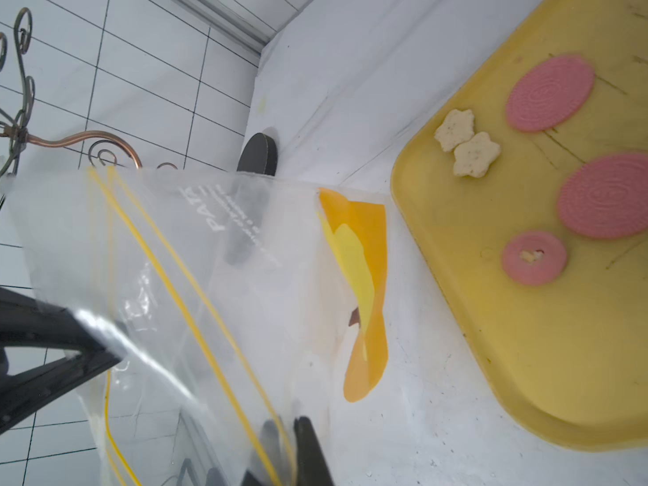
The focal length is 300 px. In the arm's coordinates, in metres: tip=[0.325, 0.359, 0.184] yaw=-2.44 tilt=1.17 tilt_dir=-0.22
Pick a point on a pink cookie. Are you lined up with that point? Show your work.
Pink cookie: pixel (550, 94)
Spot straight below the gripper: (505, 413)
Error right in the picture ≈ 0.068 m
Error up in the picture ≈ 0.175 m
Picture right, in the arm's axes = (cos(yaw), sin(yaw)) = (cos(-2.44), sin(-2.44)) = (-0.764, -0.645)
Picture up, in the arm's axes = (-sin(yaw), cos(yaw)) = (0.645, -0.764)
Move = error right · picture right + error up · picture up = 0.068 · (-0.764, -0.645) + 0.175 · (0.645, -0.764) = (0.061, -0.178) m
New position = tip + move = (0.325, 0.359) + (0.061, -0.178) = (0.386, 0.181) m
Distance to move = √(0.061² + (-0.178)²) = 0.188 m
Lined up (within 0.02 m)? 0.188 ≥ 0.02, so no
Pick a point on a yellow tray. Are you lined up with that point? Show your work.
Yellow tray: pixel (596, 350)
Spot straight below the gripper: (505, 413)
Error right in the picture ≈ 0.050 m
Error up in the picture ≈ 0.031 m
Picture right, in the arm's axes = (cos(yaw), sin(yaw)) = (cos(-2.44), sin(-2.44)) = (-0.764, -0.645)
Picture up, in the arm's axes = (-sin(yaw), cos(yaw)) = (0.645, -0.764)
Move = error right · picture right + error up · picture up = 0.050 · (-0.764, -0.645) + 0.031 · (0.645, -0.764) = (-0.018, -0.056) m
New position = tip + move = (0.325, 0.359) + (-0.018, -0.056) = (0.307, 0.303) m
Distance to move = √((-0.018)² + (-0.056)²) = 0.059 m
Lined up (within 0.02 m)? 0.059 ≥ 0.02, so no
